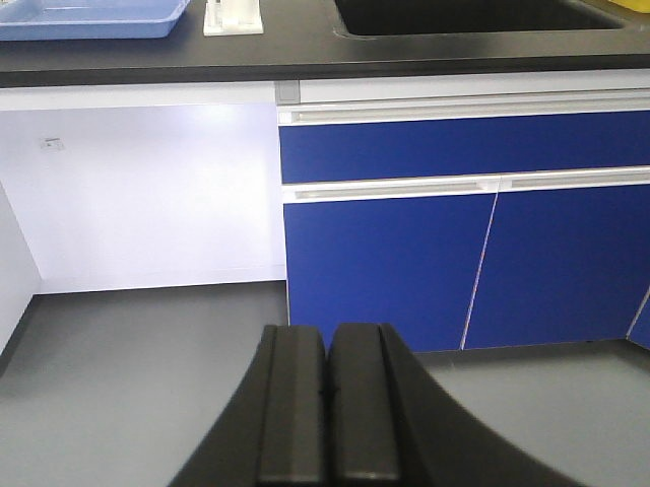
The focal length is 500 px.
The depth of point (219, 92) is 75.1 centimeters.
The depth of point (295, 430) is 8.0 centimeters.
The depth of point (247, 37) is 84.3 centimeters.
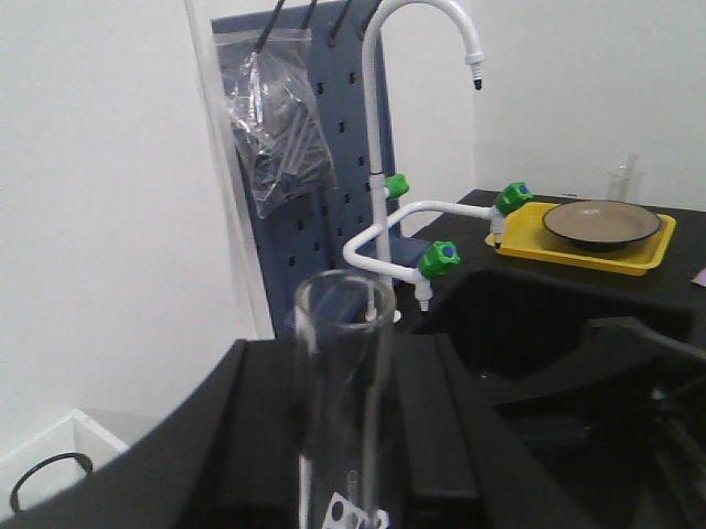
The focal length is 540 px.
The depth of point (563, 62) is 130.8 centimeters.
The depth of point (645, 207) is 129.9 centimeters.
The depth of point (655, 51) is 118.4 centimeters.
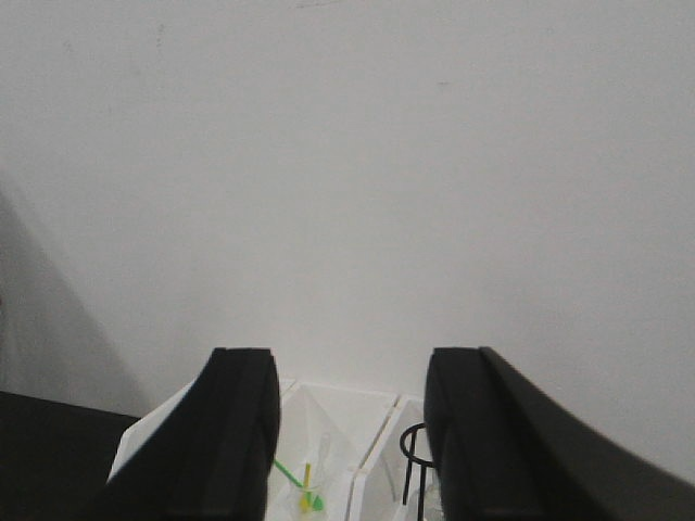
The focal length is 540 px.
The depth of point (57, 422) is 96.1 centimeters.
The depth of point (134, 347) is 92.7 centimeters.
The depth of point (393, 27) is 64.8 centimeters.
